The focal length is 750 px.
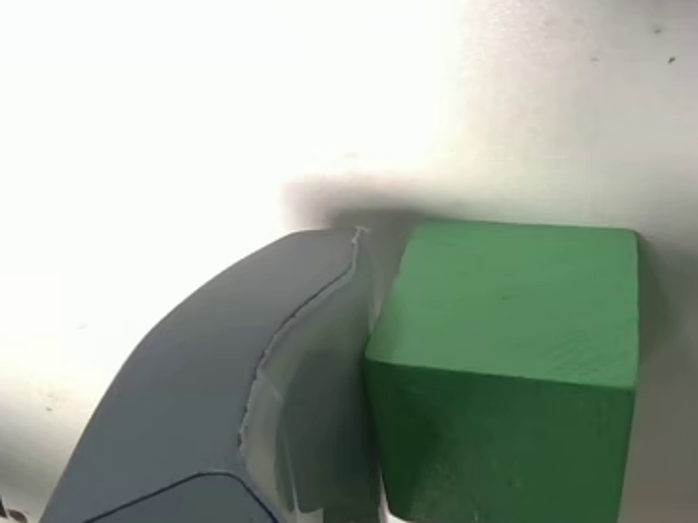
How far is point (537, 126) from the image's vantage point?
124mm

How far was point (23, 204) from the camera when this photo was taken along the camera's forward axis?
17.1 cm

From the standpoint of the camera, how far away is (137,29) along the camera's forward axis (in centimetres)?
13.6

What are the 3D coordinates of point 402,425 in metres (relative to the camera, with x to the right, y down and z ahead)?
(0.008, 0.025, 0.113)

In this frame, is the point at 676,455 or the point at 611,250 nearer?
the point at 611,250

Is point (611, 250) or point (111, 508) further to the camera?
point (611, 250)

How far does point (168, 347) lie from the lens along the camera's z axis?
0.303 feet

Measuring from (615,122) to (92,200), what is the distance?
4.27 inches

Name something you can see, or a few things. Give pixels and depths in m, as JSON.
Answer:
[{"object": "green cube", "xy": [508, 373], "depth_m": 0.103}]

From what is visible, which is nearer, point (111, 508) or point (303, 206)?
point (111, 508)

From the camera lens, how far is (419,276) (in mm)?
124

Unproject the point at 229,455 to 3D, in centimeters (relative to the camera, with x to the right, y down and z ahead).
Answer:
(-1.2, 2.0, 7.6)

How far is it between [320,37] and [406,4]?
1.6 cm

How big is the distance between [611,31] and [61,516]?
0.324 ft

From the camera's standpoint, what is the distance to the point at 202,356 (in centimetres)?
8.9

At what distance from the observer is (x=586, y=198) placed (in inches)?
5.09

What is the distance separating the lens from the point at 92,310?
186 mm
